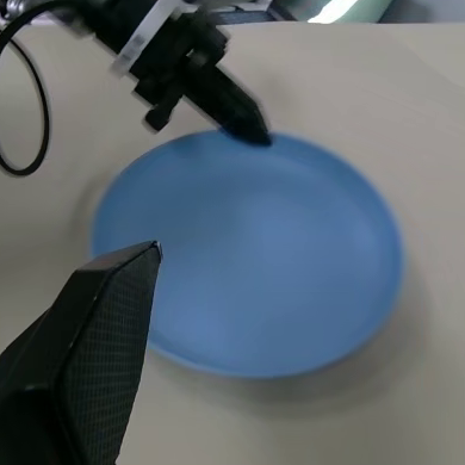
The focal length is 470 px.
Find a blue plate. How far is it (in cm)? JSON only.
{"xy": [249, 252], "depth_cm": 30.5}
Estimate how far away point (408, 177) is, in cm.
39.9
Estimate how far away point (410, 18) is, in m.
0.856
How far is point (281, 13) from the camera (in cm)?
99.3
